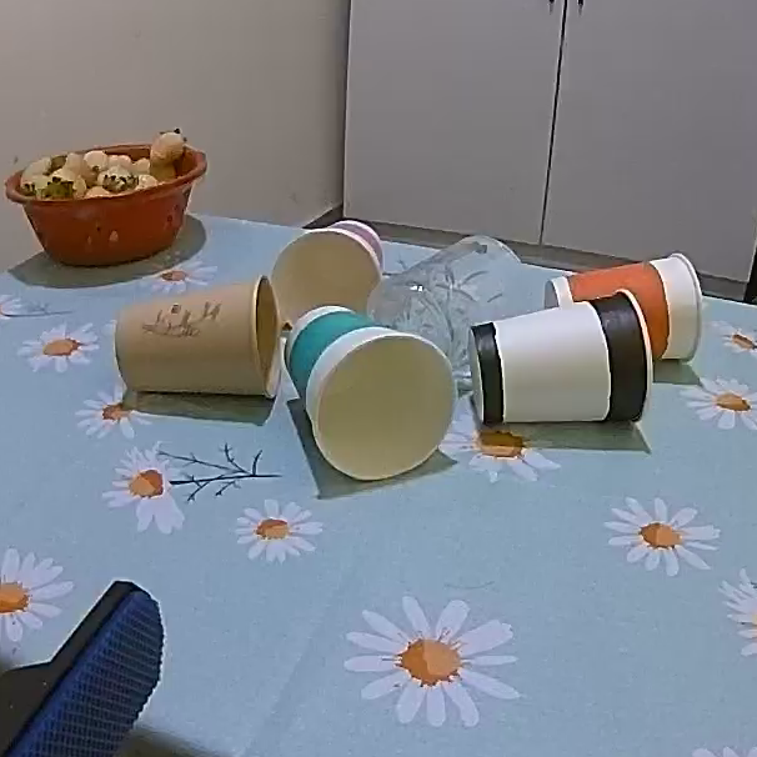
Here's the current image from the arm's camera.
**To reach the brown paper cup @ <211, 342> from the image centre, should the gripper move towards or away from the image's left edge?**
towards

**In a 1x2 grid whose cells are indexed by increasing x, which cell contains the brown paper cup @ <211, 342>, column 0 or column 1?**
column 0

